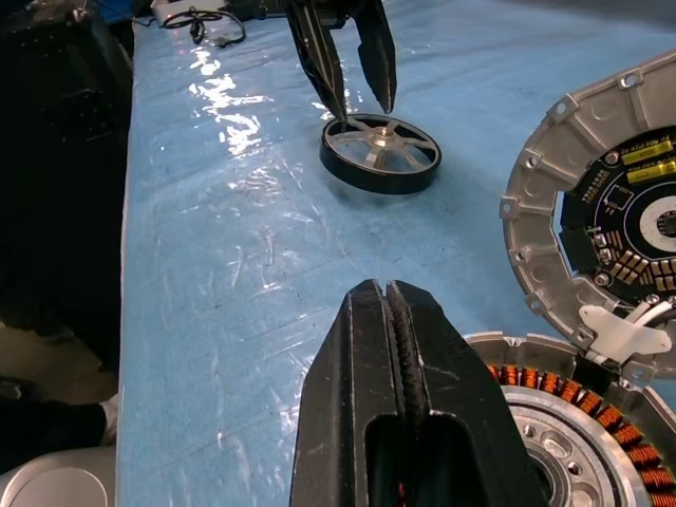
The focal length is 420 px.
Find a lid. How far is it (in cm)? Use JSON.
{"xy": [587, 205], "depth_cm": 12.8}
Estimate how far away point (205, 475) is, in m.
0.168
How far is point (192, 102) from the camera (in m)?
0.484
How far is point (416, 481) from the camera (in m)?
0.065
